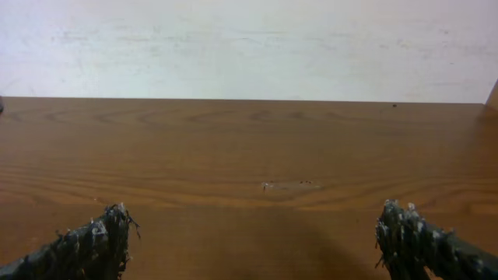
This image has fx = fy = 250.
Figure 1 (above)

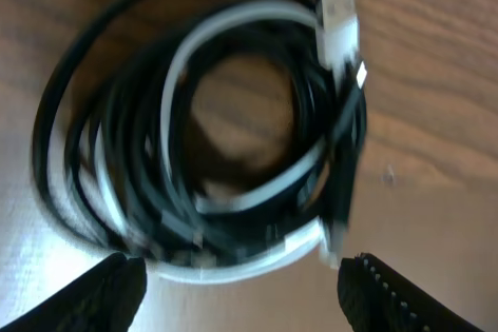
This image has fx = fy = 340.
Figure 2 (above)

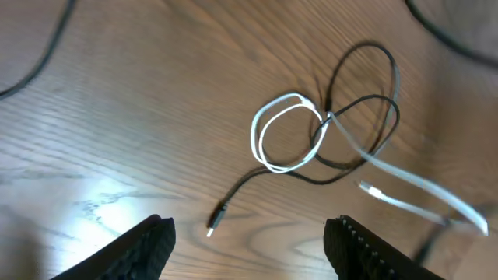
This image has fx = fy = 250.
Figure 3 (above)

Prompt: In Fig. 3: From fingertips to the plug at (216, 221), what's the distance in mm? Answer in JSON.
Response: {"estimate_mm": 252}

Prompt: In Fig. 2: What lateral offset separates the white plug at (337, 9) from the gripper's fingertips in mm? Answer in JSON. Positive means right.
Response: {"right_mm": 31}

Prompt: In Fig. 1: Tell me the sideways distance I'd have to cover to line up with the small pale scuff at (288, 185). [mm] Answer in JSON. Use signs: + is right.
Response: {"right_mm": 58}

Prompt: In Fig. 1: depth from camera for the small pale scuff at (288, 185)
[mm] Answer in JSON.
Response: {"estimate_mm": 361}

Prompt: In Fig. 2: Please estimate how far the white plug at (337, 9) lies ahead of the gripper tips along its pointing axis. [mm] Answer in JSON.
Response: {"estimate_mm": 48}

